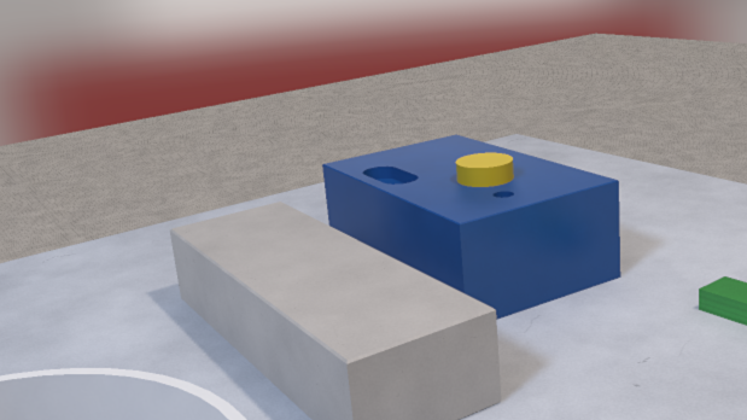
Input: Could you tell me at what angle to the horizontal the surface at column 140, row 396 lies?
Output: 90 degrees
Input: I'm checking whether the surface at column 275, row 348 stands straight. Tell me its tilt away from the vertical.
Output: 0 degrees
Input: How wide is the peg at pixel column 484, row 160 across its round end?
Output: 1 inch
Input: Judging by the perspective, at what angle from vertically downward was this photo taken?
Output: 72 degrees
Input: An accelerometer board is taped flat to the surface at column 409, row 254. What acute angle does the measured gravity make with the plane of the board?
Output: 0 degrees
